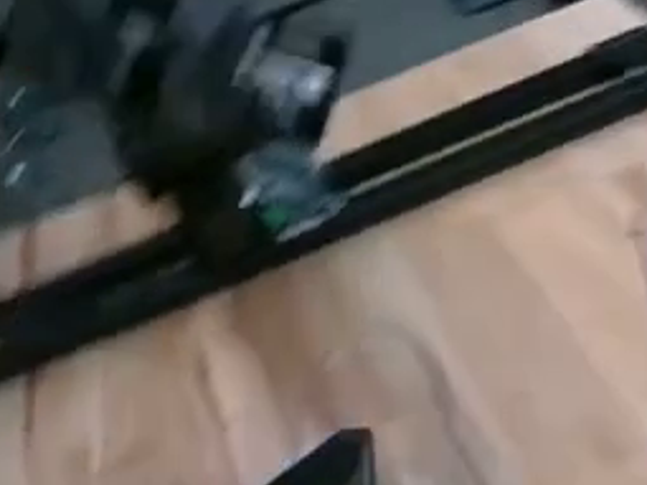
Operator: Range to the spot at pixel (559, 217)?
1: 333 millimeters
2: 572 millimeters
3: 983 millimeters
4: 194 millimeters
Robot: 2
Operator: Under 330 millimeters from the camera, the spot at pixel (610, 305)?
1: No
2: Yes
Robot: 1
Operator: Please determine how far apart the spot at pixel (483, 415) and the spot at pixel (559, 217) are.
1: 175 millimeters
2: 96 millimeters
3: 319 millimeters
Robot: 1
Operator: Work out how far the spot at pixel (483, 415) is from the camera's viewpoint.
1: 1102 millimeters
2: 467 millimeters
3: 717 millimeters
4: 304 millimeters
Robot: 2
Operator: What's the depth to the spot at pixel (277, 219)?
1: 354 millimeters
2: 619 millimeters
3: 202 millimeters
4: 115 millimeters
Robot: 2
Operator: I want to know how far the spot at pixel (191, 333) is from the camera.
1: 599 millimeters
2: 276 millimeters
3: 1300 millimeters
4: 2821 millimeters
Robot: 1
